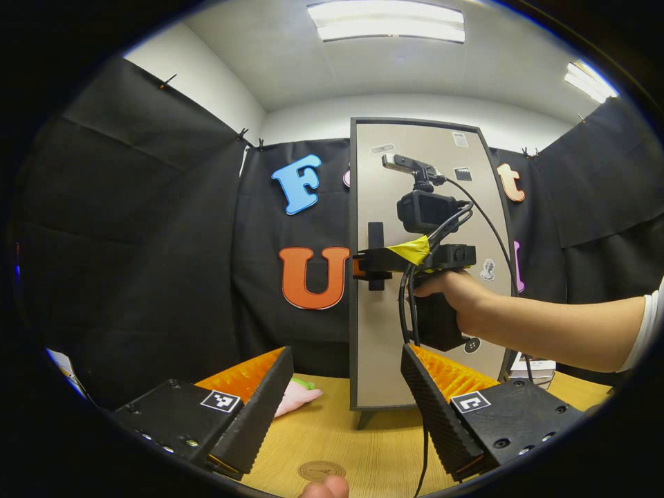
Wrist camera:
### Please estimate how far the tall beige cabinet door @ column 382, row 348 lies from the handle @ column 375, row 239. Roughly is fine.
Approx. 256 millimeters.

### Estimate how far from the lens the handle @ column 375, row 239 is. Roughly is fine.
Approx. 439 millimeters.

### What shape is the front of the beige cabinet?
Rectangular.

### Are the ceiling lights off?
No, they're on.

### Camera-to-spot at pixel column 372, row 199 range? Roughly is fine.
Approx. 460 millimeters.

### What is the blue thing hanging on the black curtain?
A letter F.

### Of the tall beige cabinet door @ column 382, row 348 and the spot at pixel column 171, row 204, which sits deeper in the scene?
The spot at pixel column 171, row 204.

